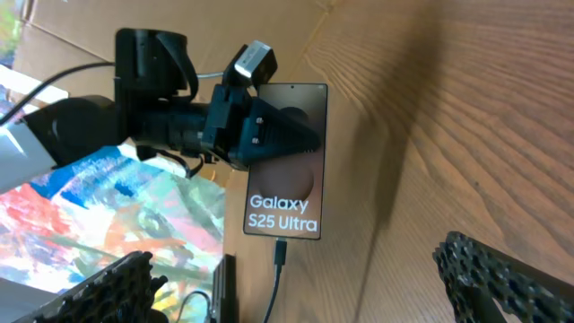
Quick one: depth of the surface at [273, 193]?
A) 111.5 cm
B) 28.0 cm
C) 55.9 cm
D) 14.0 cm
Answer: B
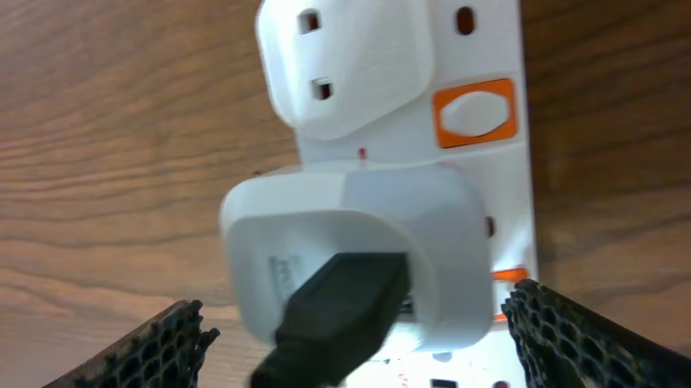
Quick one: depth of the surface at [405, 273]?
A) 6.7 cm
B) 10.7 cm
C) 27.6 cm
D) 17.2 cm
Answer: A
